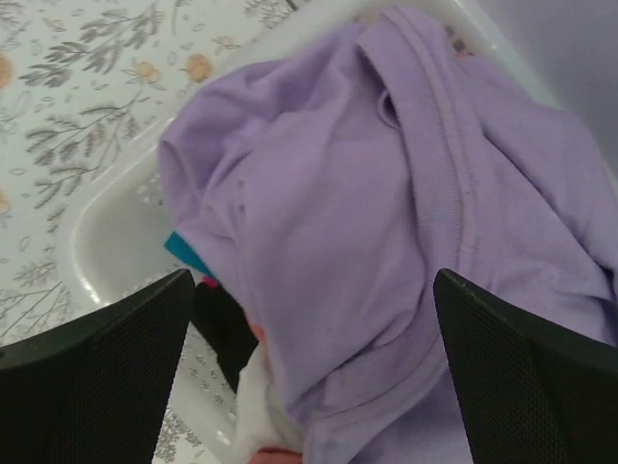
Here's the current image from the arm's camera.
Question: Which object lies further away from the lens, the surface at <496, 422> or the surface at <71, 212>?
[a] the surface at <71, 212>
[b] the surface at <496, 422>
Answer: a

Question: Measure how far the surface at <338, 375> and the surface at <496, 422> are from each other.
[a] 87 millimeters
[b] 134 millimeters
Answer: a

Question: If I'm looking through this camera, how far away is the surface at <473, 347>?
[a] 294 millimeters
[b] 114 millimeters
[c] 183 millimeters
Answer: b

Question: How far back from the lens is the surface at <409, 201>?
[a] 399 millimeters
[b] 274 millimeters
[c] 129 millimeters
[d] 188 millimeters
Answer: d

